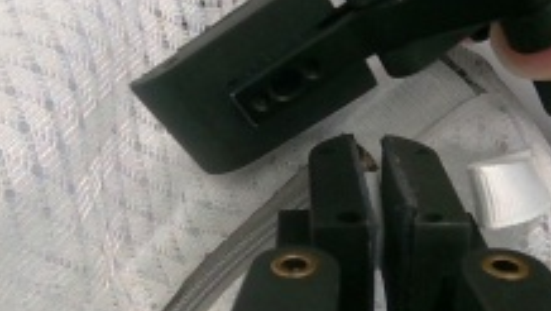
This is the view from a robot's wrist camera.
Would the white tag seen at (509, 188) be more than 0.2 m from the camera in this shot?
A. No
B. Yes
A
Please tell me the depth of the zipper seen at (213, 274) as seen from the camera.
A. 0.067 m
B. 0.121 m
B
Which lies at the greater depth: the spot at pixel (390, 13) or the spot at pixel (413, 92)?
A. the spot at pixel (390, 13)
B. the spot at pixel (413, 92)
B
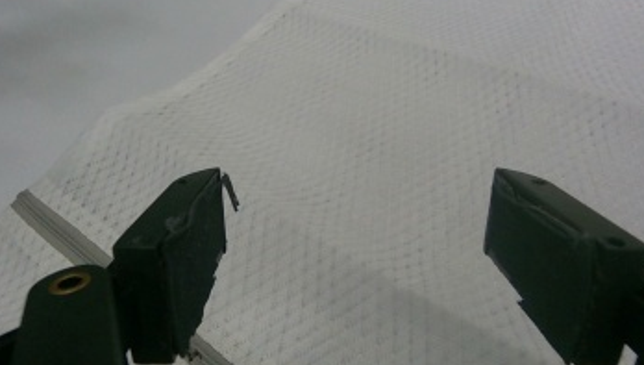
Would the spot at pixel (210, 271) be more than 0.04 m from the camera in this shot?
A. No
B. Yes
B
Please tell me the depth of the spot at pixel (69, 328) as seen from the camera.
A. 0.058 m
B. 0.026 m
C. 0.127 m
A
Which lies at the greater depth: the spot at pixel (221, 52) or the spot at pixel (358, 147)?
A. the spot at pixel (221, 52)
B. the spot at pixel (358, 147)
A
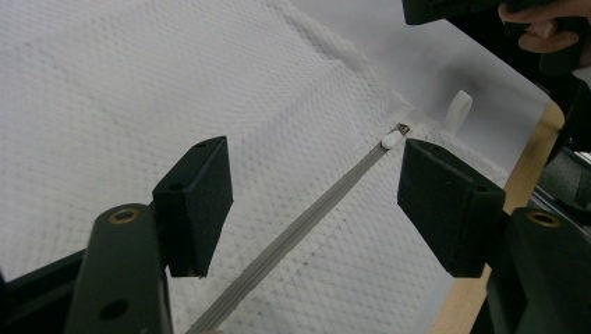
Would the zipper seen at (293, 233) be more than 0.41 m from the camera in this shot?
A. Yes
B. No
B
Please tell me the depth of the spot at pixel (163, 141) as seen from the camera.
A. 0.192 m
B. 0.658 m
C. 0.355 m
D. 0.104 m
A
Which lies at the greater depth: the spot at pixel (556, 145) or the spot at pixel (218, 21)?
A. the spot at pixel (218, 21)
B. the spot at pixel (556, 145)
B
